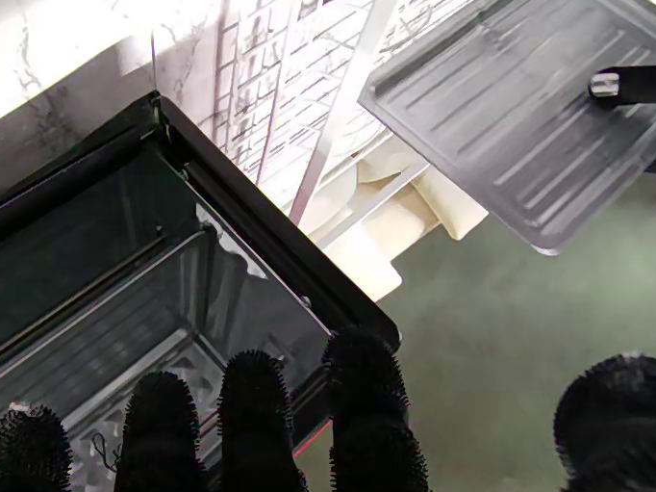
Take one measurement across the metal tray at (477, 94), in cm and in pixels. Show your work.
Real size ≈ 16.8 cm
Opposite edges: (459, 11), (645, 167)
Size in the image = √((645 − 459)² + (167 − 11)²) = 243 px
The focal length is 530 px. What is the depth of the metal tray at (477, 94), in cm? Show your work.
Depth = focal length × real size ÷ size in the image = 530 × 16.8 ÷ 243 = 36.6 cm
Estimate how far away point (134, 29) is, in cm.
25.0
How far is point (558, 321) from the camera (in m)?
0.823
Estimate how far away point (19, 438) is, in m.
0.107
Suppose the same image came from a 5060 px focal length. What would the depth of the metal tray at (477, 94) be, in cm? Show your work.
Depth = focal length × real size ÷ size in the image = 5060 × 16.8 ÷ 243 = 349.8 cm
